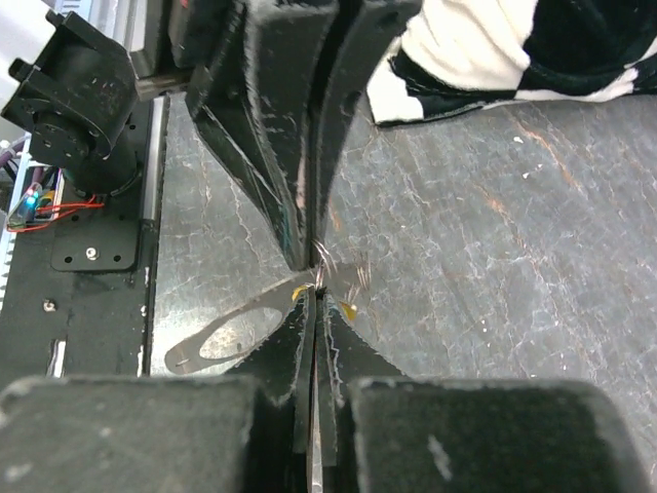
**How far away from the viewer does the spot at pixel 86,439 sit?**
Around 30 millimetres

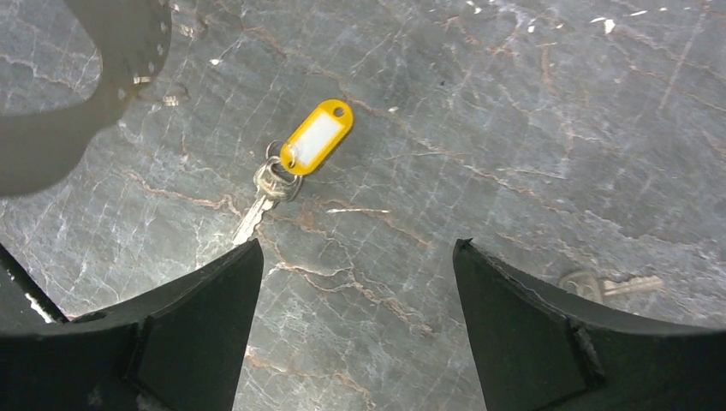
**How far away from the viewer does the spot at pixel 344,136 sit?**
Around 203 millimetres

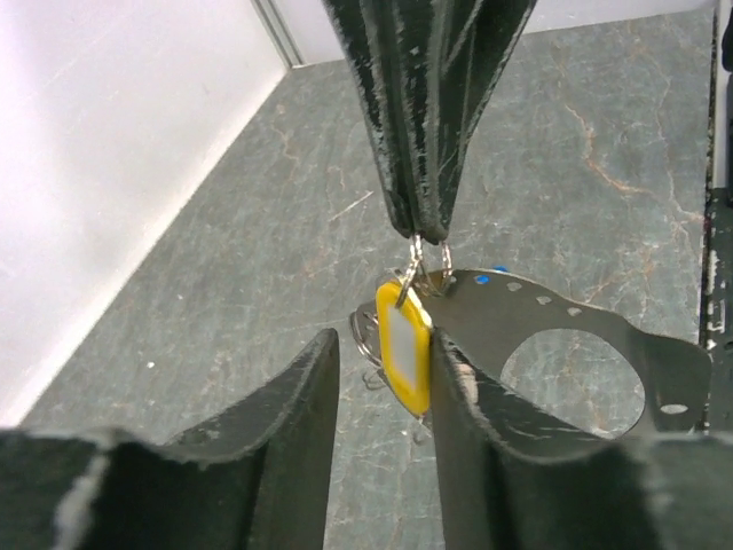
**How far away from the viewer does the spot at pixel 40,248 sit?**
Around 654 millimetres

